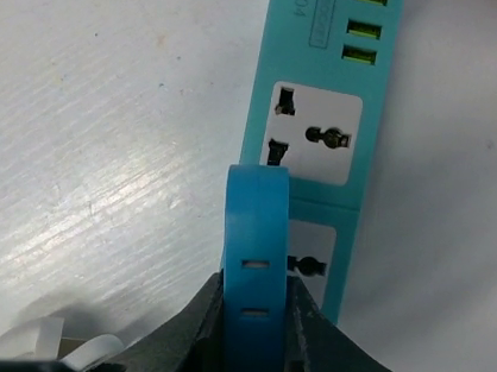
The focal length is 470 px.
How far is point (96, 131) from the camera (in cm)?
20.0
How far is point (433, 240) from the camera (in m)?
0.208
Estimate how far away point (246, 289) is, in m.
0.122
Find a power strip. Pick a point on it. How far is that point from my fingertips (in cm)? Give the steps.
Where the fingertips would meet: at (260, 285), depth ≈ 14.9 cm
Power strip: at (332, 25), depth ≈ 16.7 cm
Forward = object depth - fingertip depth = 16.7 - 14.9 = 1.8 cm
Right of the fingertips ≈ 2.5 cm
Down from the fingertips ≈ -9.2 cm
Total distance = √(forward² + right² + down²) = √(1.8² + 2.5² + (-9.2)²) = 9.7 cm
